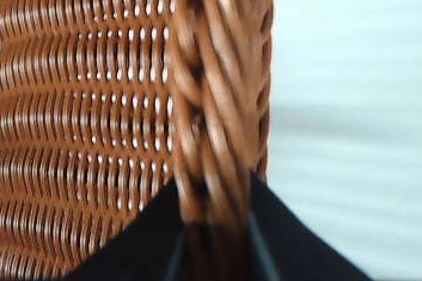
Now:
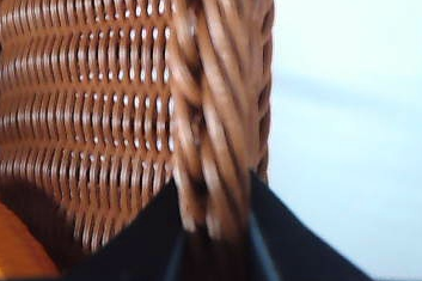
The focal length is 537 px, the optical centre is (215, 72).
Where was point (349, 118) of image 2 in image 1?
hidden
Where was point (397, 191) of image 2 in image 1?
[279, 169]
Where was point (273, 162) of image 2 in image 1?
hidden
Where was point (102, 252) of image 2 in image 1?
on the gripper
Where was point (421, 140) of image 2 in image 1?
[290, 120]
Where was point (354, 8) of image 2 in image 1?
hidden
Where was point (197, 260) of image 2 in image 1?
on the gripper
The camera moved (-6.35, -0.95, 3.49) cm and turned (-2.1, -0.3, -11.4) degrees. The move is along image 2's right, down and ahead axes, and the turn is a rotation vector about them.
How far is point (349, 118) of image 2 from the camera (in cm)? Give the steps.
Same point in image 1: hidden, so can't triangulate
Depth ≈ 29.0 cm
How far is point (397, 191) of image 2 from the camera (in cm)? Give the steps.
Same point in image 1: (279, 169)
Lens distortion: small
Without the rotation = (279, 169) rotated by (2.1, 0.3, 11.4) degrees = (263, 160)
Shift in x = 263 − 397 = -134 px
Pixels from centre = 263 − 215 = 48 px
Depth = (focal length × move right − pixels from centre × move ahead) ÷ shift = (537 × (-6.35) − 48 × 3.49) ÷ (-134) = (-3409.95 − 167.52) ÷ (-134) = -3577.47 ÷ (-134) = 26.7 cm
